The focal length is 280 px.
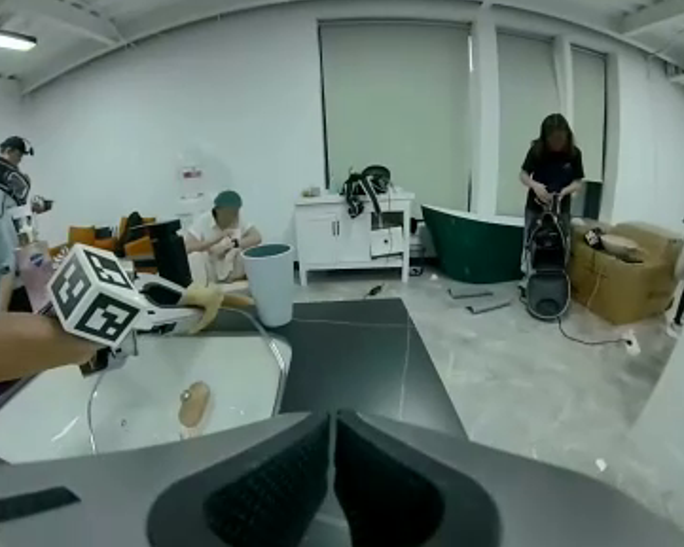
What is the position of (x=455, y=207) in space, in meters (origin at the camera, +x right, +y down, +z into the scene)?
(1.253, -0.731, 3.001)

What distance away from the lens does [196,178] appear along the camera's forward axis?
2.547 metres

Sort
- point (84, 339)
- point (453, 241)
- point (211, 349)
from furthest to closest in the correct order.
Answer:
point (453, 241) > point (211, 349) > point (84, 339)

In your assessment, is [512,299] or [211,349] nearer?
[211,349]

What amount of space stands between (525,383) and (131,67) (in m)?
4.545

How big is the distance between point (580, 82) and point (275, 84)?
345.7 centimetres

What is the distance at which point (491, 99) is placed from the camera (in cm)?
244.1

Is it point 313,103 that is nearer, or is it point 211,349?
point 211,349

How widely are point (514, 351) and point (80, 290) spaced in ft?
6.275

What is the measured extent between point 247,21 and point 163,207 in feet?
7.168

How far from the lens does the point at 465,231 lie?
2.292 m

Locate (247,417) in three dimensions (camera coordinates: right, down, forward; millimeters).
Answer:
(-109, 167, 302)

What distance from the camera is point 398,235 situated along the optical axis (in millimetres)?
2441

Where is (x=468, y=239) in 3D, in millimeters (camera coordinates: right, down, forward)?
(1079, -290, 2315)

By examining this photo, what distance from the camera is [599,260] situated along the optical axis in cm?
175.3

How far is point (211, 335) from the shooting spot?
1.451 feet

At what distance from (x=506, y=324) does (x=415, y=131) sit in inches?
81.53

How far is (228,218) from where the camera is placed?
208.7 cm

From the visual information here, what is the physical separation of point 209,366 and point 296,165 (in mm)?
2704

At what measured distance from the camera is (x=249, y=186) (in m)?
2.839

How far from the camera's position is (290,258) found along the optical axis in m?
0.429

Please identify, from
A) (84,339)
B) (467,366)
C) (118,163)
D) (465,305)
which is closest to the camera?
(84,339)

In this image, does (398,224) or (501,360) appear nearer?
(501,360)
